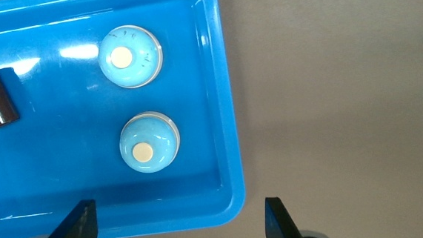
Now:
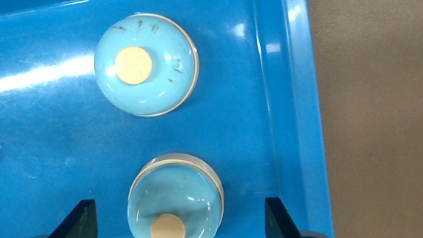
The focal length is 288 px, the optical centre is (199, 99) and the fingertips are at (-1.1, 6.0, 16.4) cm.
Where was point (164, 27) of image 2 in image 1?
[139, 34]
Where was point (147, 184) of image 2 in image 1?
[131, 127]
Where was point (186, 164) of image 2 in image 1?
[155, 116]
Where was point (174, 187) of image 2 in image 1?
[147, 128]
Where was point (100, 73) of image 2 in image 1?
[102, 62]
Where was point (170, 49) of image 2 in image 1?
[142, 47]
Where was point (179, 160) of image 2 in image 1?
[151, 114]
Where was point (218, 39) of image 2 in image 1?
[173, 40]
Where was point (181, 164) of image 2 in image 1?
[152, 116]
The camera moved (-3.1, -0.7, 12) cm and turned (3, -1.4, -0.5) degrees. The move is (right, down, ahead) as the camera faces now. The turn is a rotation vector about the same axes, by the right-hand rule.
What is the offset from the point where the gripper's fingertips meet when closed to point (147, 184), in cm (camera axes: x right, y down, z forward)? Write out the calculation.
In image 1: (131, 127)
Lens distortion: small
Without the rotation = (131, 127) rotated by (-3, 1.4, 0.5) degrees = (138, 142)
Shift in y = 142 - 184 = -42 px
Pixels from centre = 142 - 99 = 43 px
Depth = (focal length * move down - pixels from centre * move ahead) / shift = (288 * (-0.7) - 43 * 12) / (-42) = (-201.6 - 516) / (-42) = -717.6 / (-42) = 17.1 cm
Right of the camera = (x - centre x) * depth / focal length = (147 - 199) * 17.1 / 288 = -3.1 cm
Down from the camera = (y - centre y) * depth / focal length = (184 - 99) * 17.1 / 288 = 5.0 cm
From the fingertips = (right, down, depth) - fingertips = (-3.1, 5.0, 17.1) - (-1.1, 6.0, 16.4) = (-2.0, -1.0, 0.7) cm
Would the fingertips close on that exact spot? maybe
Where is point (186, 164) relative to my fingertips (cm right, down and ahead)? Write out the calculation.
In image 1: (155, 116)
Lens distortion: small
Without the rotation = (155, 116) rotated by (-3, 1.4, 0.5) degrees = (162, 131)
Shift in y = 131 - 164 = -33 px
Pixels from centre = 131 - 99 = 32 px
Depth = (focal length * move down - pixels from centre * move ahead) / shift = (288 * (-0.7) - 32 * 12) / (-33) = (-201.6 - 384) / (-33) = -585.6 / (-33) = 17.7 cm
Right of the camera = (x - centre x) * depth / focal length = (186 - 199) * 17.7 / 288 = -0.8 cm
Down from the camera = (y - centre y) * depth / focal length = (164 - 99) * 17.7 / 288 = 4.0 cm
From the fingertips = (right, down, depth) - fingertips = (-0.8, 4.0, 17.7) - (-1.1, 6.0, 16.4) = (0.3, -2.0, 1.3) cm
Would the fingertips close on that exact spot? no
